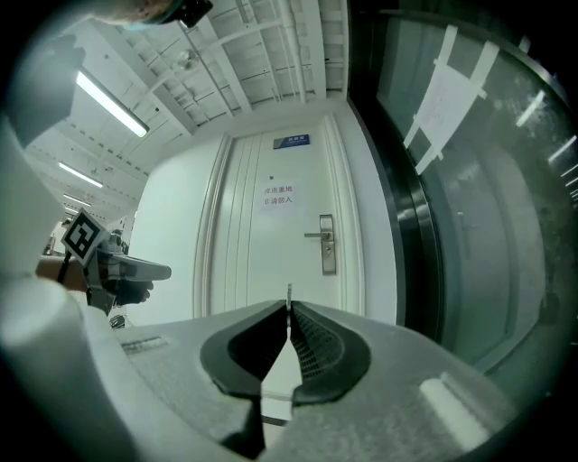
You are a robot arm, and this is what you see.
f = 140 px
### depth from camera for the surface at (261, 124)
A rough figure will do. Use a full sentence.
The distance from the camera to the surface at (261, 124) comes out to 108 centimeters.

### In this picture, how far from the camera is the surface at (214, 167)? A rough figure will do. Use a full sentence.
From the viewpoint of this photo, the surface at (214, 167) is 101 centimeters away.

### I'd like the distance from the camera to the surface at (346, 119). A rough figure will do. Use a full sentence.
The camera is separated from the surface at (346, 119) by 92 centimeters.

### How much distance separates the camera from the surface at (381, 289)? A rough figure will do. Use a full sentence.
The z-distance from the camera to the surface at (381, 289) is 58 centimeters.

